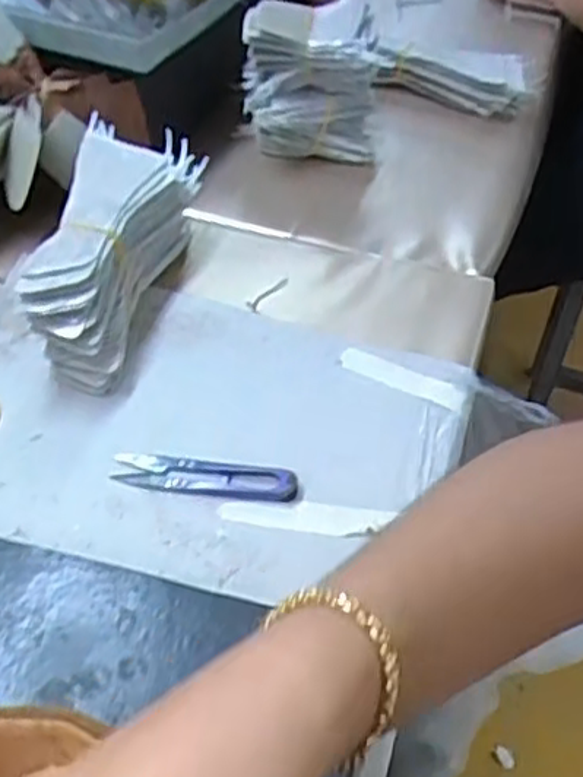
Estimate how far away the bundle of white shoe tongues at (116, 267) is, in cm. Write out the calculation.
Endpoints: (169, 131), (54, 373)
Real size ≈ 17.7 cm
Apparent size = √((169 - 54)² + (373 - 131)²) = 268 px
Focal length ≈ 870 px
Distance = focal length · real size / apparent size = 870 · 17.7 / 268 = 57.5 cm
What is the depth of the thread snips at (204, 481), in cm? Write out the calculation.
Endpoints: (111, 474), (299, 494)
Real size ≈ 10.6 cm
Apparent size = √((299 - 111)² + (494 - 474)²) = 189 px
Distance = focal length · real size / apparent size = 870 · 10.6 / 189 = 48.8 cm
